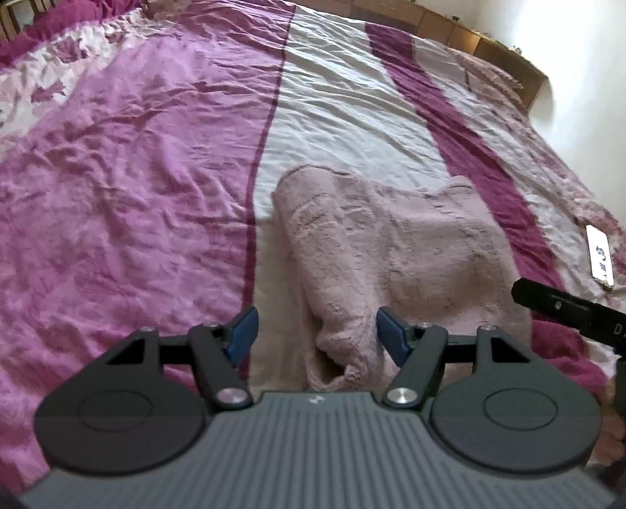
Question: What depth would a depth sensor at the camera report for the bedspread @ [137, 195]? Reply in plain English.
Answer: Approximately 247 mm.

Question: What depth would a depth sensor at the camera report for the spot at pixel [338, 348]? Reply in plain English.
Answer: Approximately 143 mm.

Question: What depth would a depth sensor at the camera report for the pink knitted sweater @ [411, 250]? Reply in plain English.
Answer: Approximately 238 mm.

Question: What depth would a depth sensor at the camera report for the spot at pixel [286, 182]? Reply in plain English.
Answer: Approximately 242 mm.

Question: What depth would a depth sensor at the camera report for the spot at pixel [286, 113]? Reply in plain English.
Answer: Approximately 428 mm.

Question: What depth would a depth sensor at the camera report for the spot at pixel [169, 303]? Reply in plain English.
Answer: Approximately 193 mm.

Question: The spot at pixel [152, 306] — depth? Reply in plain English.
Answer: Around 186 mm.

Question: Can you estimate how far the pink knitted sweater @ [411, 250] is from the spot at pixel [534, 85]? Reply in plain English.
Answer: roughly 2487 mm

